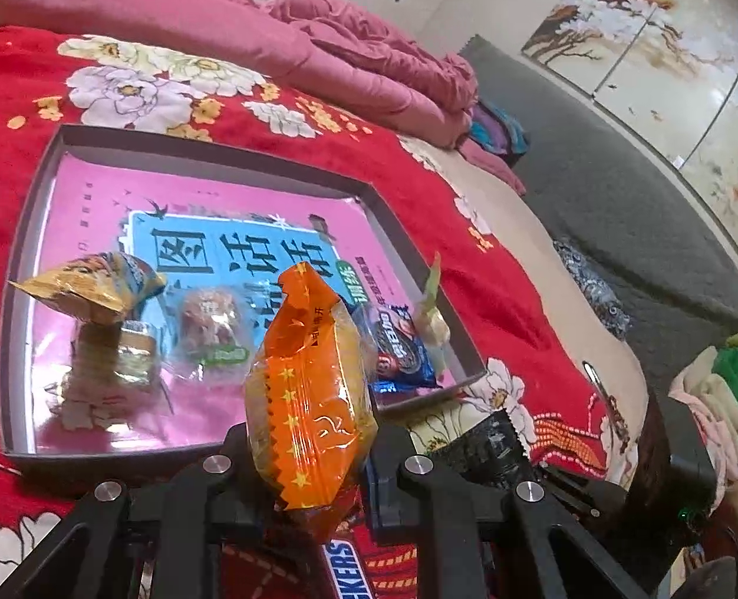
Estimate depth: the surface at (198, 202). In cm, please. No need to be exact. Estimated at 24 centimetres.
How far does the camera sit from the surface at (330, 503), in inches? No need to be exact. Estimated at 3 inches.
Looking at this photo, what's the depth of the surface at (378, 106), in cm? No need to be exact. Roughly 75 centimetres.
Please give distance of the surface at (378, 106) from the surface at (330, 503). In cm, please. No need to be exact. Approximately 84 centimetres.
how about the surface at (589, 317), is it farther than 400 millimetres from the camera yes
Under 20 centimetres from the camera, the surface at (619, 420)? no
